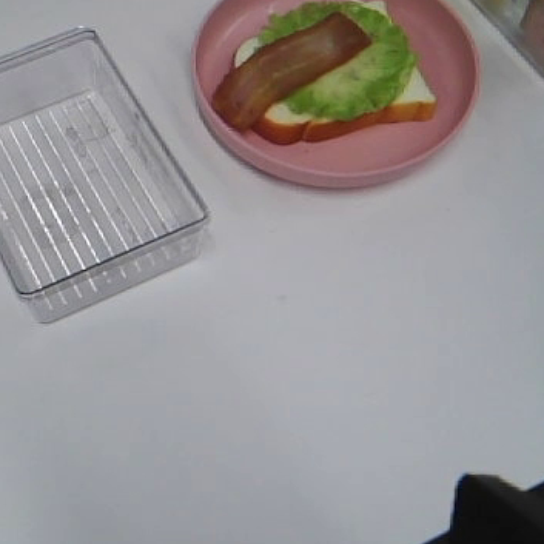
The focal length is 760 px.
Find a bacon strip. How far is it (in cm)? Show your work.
Location: (298, 59)
Opposite edges: (271, 43), (300, 86)
Apparent size = sqrt((300 - 271)^2 + (86 - 43)^2) = 52 px
Actual size: about 4.0 cm
Depth = focal length * actual size / apparent size = 760 * 4.0 / 52 = 58.5 cm
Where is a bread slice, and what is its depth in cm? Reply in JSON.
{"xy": [284, 128], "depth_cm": 54.6}
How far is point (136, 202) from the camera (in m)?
0.54
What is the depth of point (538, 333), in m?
0.49
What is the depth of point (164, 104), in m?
0.58
